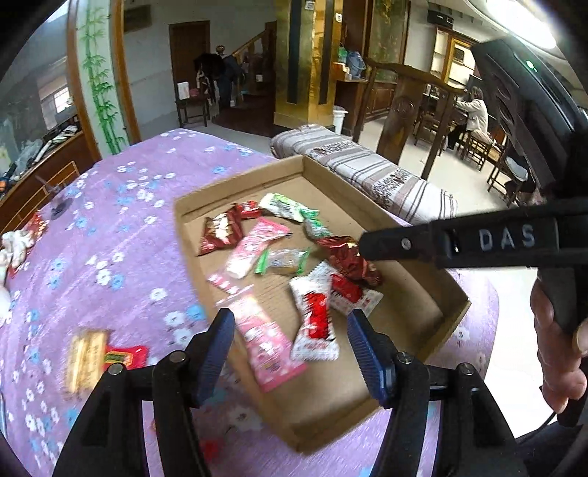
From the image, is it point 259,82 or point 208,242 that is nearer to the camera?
point 208,242

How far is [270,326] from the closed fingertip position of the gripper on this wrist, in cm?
5.9

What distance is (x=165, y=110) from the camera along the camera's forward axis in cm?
317.4

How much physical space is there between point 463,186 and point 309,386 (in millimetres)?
2736

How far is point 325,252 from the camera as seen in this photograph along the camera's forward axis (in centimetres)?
24.6

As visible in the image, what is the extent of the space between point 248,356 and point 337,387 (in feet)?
0.260

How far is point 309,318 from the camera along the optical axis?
17.9cm

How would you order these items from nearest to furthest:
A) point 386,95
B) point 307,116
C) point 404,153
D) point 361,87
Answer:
point 307,116 < point 361,87 < point 404,153 < point 386,95

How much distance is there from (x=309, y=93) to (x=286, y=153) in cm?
129.5

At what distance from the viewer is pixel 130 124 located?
82.6cm

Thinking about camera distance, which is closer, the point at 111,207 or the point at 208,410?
the point at 208,410

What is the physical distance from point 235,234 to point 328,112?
7.378ft

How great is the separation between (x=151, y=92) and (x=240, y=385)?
467.2cm

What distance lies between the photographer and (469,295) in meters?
0.207

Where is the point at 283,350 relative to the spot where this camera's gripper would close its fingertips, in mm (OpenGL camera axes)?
(-6, -45, -43)

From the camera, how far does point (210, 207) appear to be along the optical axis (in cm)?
29.3

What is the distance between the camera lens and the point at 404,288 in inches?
8.58

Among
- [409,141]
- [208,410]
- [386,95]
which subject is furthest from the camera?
[386,95]

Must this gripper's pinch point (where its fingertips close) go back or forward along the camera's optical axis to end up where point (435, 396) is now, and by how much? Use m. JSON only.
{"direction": "back", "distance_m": 0.077}

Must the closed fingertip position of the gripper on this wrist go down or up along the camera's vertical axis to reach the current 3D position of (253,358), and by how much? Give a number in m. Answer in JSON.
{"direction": "down", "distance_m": 0.051}

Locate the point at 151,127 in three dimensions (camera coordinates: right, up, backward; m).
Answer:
(-2.385, 2.159, -2.877)

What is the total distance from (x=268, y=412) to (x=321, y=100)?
227.7 centimetres

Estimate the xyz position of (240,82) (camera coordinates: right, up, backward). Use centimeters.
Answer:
(-70.3, 239.9, -245.5)

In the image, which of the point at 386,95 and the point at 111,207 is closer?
the point at 111,207

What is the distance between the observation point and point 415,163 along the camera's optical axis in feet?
6.864

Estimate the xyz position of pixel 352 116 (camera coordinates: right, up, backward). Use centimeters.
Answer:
(71.5, 157.4, -218.7)

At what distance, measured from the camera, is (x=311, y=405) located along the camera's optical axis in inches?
5.93
